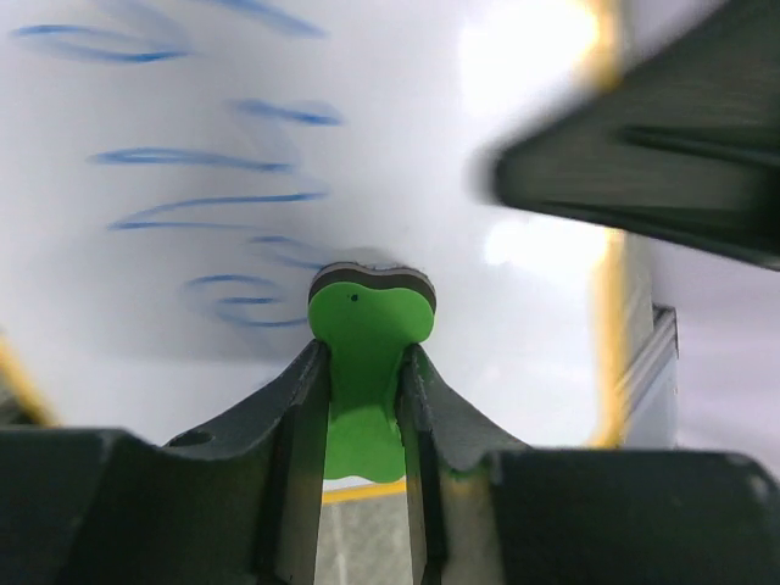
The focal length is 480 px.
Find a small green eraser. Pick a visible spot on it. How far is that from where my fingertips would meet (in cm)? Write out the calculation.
Where the fingertips would meet: pixel (369, 352), depth ≈ 14.9 cm
Small green eraser: pixel (369, 313), depth ≈ 13.7 cm
Ahead = object depth − fingertip depth = 13.7 − 14.9 = -1.2 cm
Right of the fingertips ≈ 0.1 cm
Down from the fingertips ≈ -1.2 cm
Distance = √(ahead² + right² + down²) = √((-1.2)² + 0.1² + (-1.2)²) = 1.7 cm
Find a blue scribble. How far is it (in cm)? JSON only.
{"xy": [274, 17], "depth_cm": 12.0}
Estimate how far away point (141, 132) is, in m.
0.132
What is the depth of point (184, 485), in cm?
4.5
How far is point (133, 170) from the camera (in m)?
0.136
